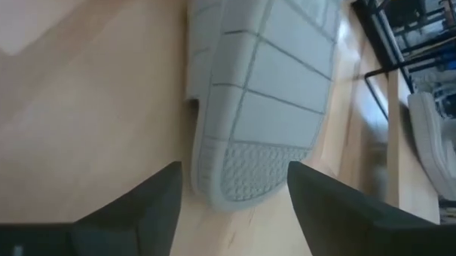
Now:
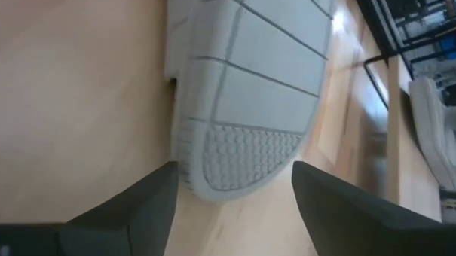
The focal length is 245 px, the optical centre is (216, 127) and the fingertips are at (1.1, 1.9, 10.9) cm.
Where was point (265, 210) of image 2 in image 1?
[272, 218]
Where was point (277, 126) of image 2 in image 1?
[287, 142]
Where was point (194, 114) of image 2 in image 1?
[216, 134]
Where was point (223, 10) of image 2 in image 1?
[243, 43]
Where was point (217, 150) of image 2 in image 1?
[233, 165]
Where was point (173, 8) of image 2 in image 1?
[195, 39]
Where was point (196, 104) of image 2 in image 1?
[218, 125]
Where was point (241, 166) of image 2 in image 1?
[254, 179]
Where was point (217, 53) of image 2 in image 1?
[237, 80]
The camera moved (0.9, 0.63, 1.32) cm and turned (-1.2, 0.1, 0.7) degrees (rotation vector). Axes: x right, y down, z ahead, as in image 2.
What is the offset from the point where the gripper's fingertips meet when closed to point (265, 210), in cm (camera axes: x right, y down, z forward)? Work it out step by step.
Same point in image 1: (272, 218)
Lens distortion: small
Corrected for the turn = (272, 218) rotated by (1.2, -0.1, -0.7) degrees = (272, 211)
Parallax in x = 272 − 265 = 7 px, too small to triangulate
Depth ≈ 17.8 cm
Right of the camera = (x − centre x) × depth / focal length = (265 − 216) × 17.8 / 245 = 3.6 cm
Down from the camera = (y − centre y) × depth / focal length = (210 − 127) × 17.8 / 245 = 6.0 cm
Offset = (right, down, depth) − fingertips = (3.6, 6.0, 17.8) − (1.1, 1.9, 10.9) = (2.5, 4.1, 6.9) cm
Between the fingers? no
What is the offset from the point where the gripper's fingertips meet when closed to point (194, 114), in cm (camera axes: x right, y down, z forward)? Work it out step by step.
Same point in image 1: (216, 134)
Lens distortion: small
Corrected for the turn = (216, 134) rotated by (1.2, -0.1, -0.7) degrees = (216, 129)
Parallax in x = 216 − 194 = 22 px
Pixels from centre = 216 − 216 = 0 px
Depth = (focal length × move right − pixels from centre × move ahead) / parallax = (245 × 0.9 − 0 × 1.32) / 22 = (220.5 − 0) / 22 = 220.5 / 22 = 10.0 cm
Right of the camera = (x − centre x) × depth / focal length = (194 − 216) × 10.0 / 245 = -0.9 cm
Down from the camera = (y − centre y) × depth / focal length = (114 − 127) × 10.0 / 245 = -0.5 cm
Offset = (right, down, depth) − fingertips = (-0.9, -0.5, 10.0) − (1.1, 1.9, 10.9) = (-2.0, -2.4, -0.9) cm
Between the fingers? no
